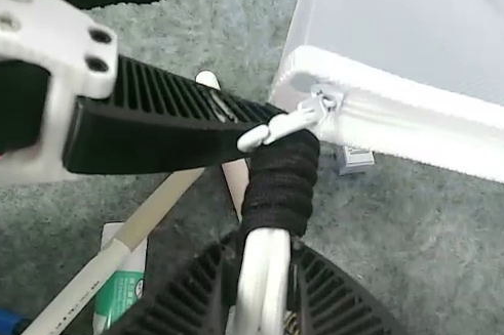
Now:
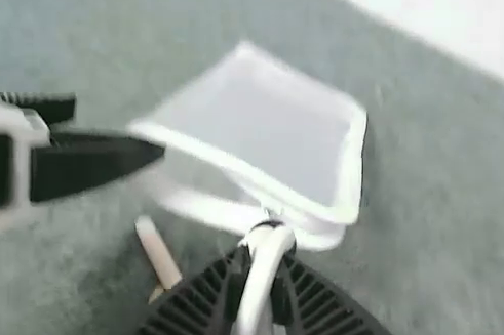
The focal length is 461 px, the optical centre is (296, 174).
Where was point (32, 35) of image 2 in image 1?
out of view
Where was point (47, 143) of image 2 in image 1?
moved
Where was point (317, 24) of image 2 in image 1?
out of view
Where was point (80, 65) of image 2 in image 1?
out of view
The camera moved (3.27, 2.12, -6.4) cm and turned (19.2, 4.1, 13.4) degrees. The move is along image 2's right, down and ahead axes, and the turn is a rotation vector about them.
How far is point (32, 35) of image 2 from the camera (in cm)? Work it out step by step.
In image 1: out of view, so can't triangulate
Estimated depth ~ 48.0 cm
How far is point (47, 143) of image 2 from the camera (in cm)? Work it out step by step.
In image 1: it moved, so can't triangulate
Estimated depth ~ 17.7 cm
